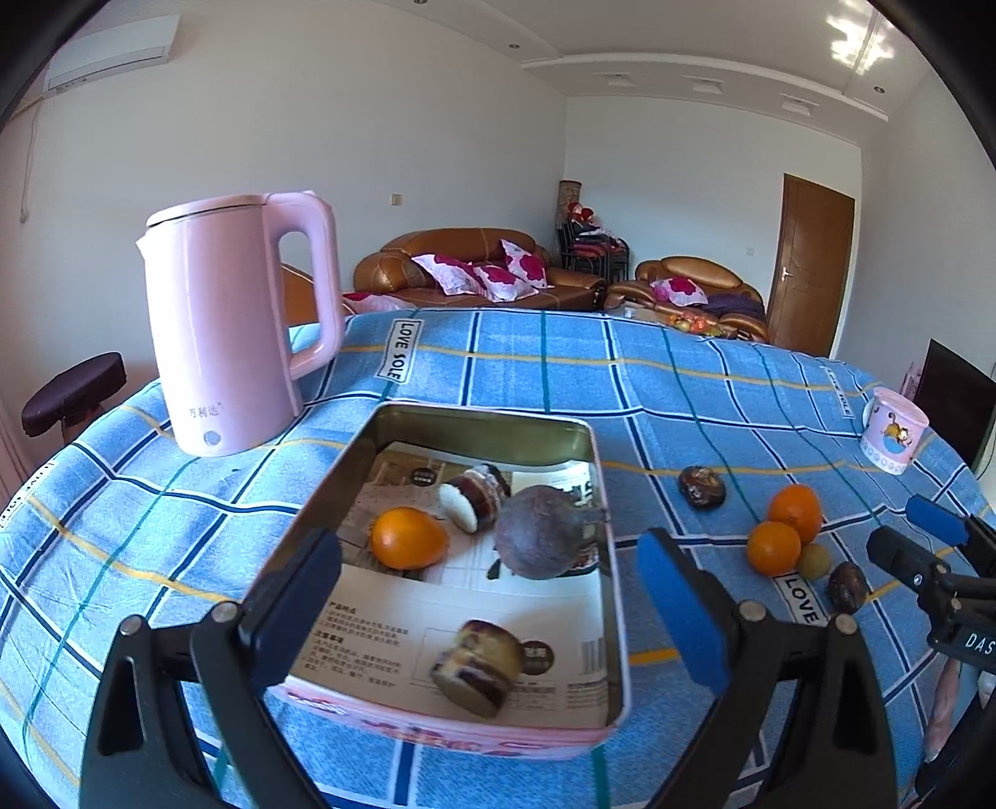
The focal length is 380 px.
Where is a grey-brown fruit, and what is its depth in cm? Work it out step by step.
Pixel: (537, 526)
Edge pixels: (523, 577), (563, 491)
Size in pixels = √((563 − 523)² + (577 − 491)²) = 95 px
Physical size ≈ 4.7 cm
Distance = focal length × physical size / size in pixels = 380 × 4.7 / 95 = 18.8 cm
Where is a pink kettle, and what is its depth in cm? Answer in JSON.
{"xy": [230, 369], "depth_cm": 25.8}
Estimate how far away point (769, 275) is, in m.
3.006
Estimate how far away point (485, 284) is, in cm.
241.1
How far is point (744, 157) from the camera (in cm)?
258.1
